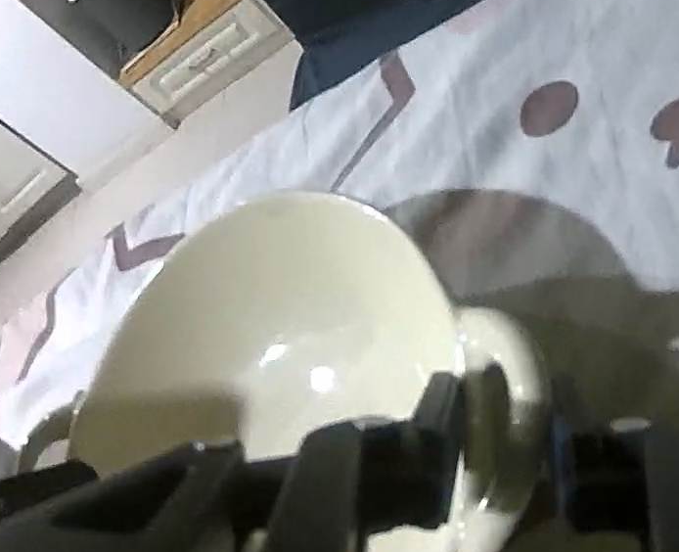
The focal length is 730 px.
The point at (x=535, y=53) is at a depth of 28.5 cm.
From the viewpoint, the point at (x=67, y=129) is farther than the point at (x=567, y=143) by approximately 199.3 cm.
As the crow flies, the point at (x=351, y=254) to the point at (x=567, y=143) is 10.2 cm.
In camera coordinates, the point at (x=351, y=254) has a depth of 20.6 cm.
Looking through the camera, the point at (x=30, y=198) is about 253.0 cm away.
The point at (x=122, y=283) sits 42.1 cm from the camera.
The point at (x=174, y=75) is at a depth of 211.1 cm.
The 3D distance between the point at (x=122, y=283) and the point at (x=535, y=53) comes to 26.8 cm.
